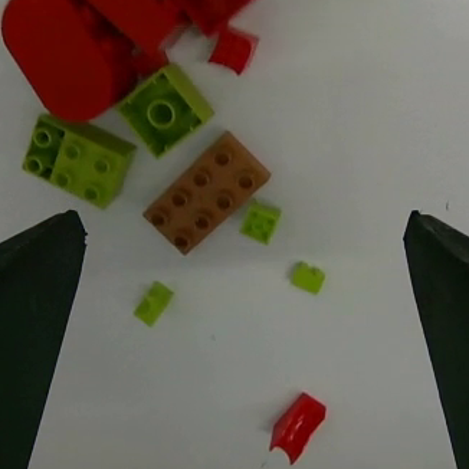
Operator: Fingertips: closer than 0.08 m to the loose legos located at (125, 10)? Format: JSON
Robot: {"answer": false}
